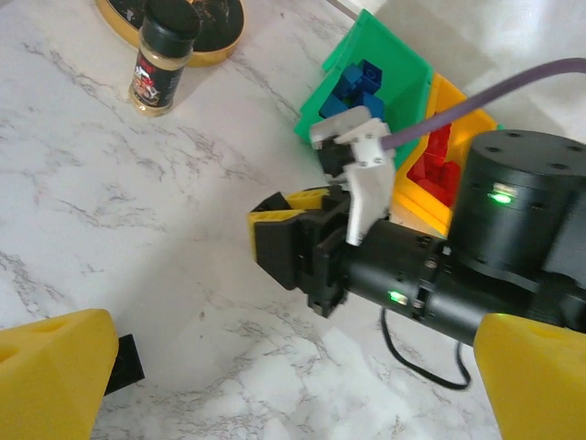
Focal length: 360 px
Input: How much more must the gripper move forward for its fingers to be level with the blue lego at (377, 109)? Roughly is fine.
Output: 39 cm
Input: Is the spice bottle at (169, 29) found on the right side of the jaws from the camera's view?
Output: no
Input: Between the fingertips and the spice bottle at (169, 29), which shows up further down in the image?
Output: the fingertips
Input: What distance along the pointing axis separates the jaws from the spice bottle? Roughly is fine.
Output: 22 cm
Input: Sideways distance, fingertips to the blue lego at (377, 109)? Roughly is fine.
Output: right 10 cm
